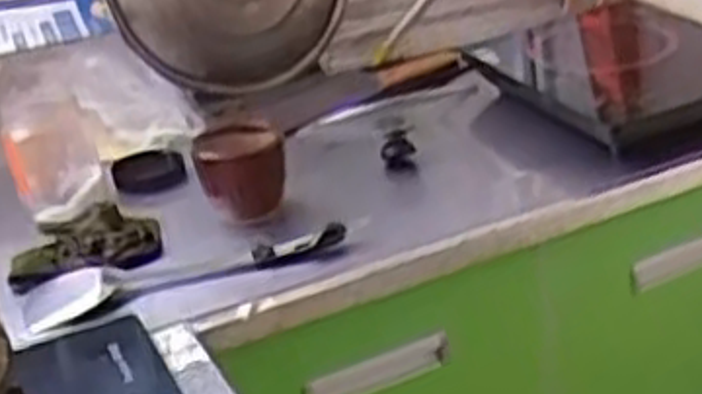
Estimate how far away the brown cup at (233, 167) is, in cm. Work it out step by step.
Edge pixels: (238, 122), (238, 224)
Actual size ≈ 11.2 cm
Size in pixels = 224 - 122 = 102 px
Focal length ≈ 1200 px
Distance from the camera = focal length · actual size / size in pixels = 1200 · 11.2 / 102 = 131.8 cm
